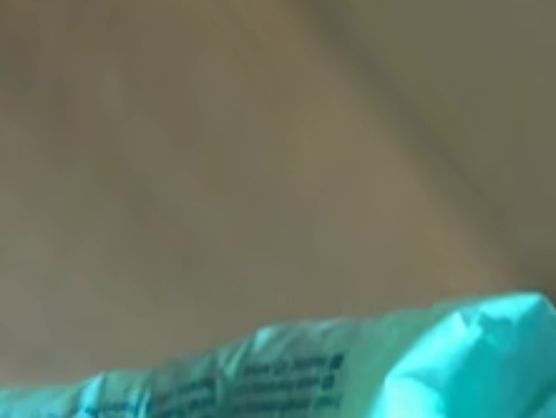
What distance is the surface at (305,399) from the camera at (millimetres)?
87 mm
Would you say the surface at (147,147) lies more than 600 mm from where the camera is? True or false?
False
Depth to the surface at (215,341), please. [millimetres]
332 mm
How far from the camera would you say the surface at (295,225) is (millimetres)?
388 mm
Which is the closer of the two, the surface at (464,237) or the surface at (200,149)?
The surface at (200,149)
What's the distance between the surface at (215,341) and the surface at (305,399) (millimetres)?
248 mm
